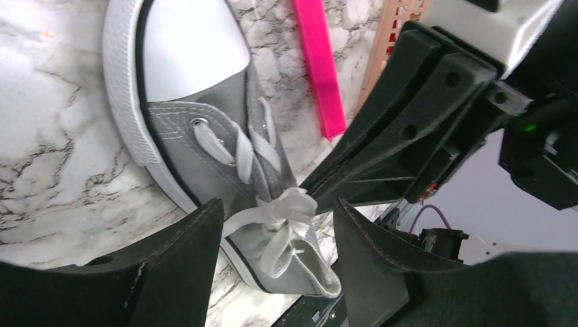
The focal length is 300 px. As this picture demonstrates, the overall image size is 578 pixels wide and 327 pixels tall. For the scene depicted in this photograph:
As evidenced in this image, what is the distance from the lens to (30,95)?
0.128m

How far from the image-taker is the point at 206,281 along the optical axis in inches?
4.52

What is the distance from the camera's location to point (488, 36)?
0.147m

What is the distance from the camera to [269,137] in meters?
0.183

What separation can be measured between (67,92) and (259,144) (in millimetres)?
97

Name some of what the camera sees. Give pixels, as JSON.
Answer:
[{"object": "white lace knot", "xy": [286, 208]}]

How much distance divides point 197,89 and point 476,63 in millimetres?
139

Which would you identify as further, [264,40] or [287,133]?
[287,133]

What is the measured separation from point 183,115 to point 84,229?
8.0cm

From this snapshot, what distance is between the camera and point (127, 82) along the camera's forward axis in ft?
0.436

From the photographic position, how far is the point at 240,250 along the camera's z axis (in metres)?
0.210

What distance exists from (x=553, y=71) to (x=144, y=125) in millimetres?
240

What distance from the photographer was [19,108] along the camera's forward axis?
126 millimetres

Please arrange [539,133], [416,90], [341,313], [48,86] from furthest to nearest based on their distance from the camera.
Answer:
[341,313] > [539,133] > [416,90] > [48,86]

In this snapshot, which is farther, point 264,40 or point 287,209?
point 264,40

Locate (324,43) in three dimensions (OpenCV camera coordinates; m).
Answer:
(0.031, -0.117, 0.278)

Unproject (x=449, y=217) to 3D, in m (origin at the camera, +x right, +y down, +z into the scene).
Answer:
(0.409, 0.132, 0.762)

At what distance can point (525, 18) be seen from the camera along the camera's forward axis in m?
0.137
